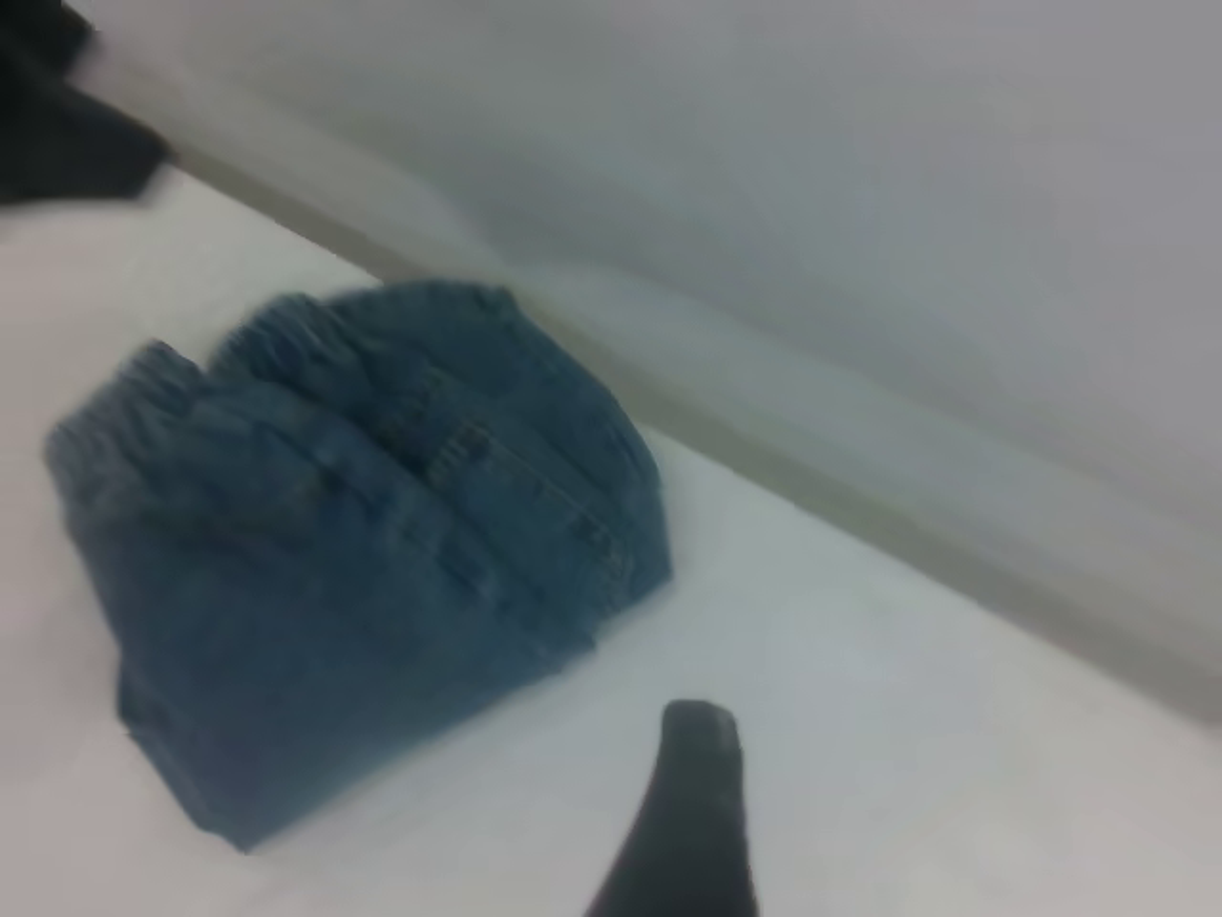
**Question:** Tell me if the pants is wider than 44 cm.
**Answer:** no

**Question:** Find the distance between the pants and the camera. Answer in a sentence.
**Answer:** The distance from the camera to the pants is 61.0 cm.

